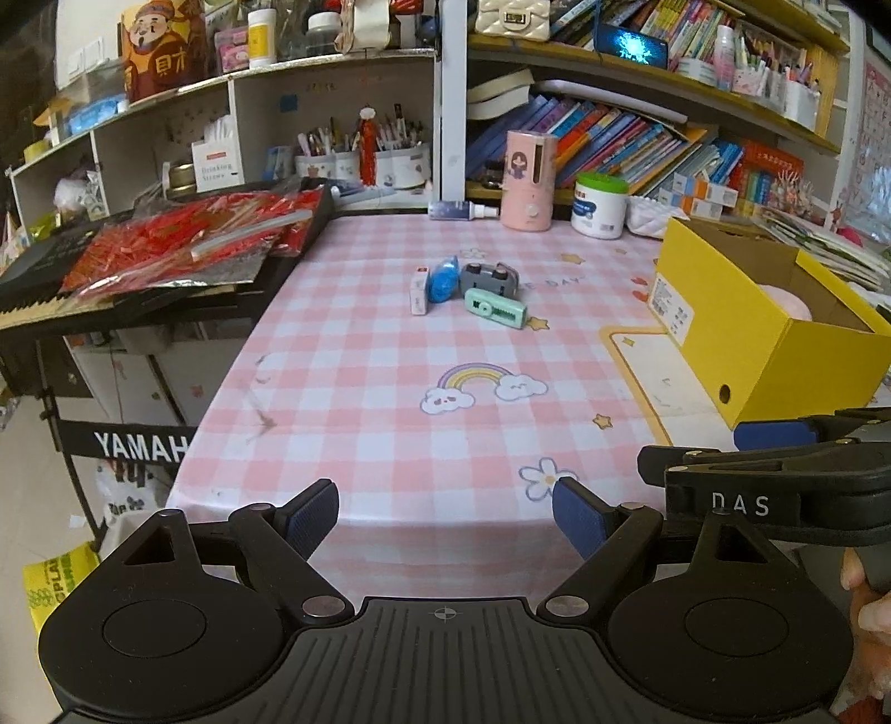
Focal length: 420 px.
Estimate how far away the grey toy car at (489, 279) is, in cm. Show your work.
Real size ≈ 6.6 cm
Endpoints: (459, 276), (518, 282)
Apparent size = √((518 - 459)² + (282 - 276)²) = 59 px
Depth = focal length · real size / apparent size = 420 · 6.6 / 59 = 47.0 cm
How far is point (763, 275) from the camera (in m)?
0.432
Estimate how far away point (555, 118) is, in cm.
67.5
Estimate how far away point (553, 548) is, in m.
0.266
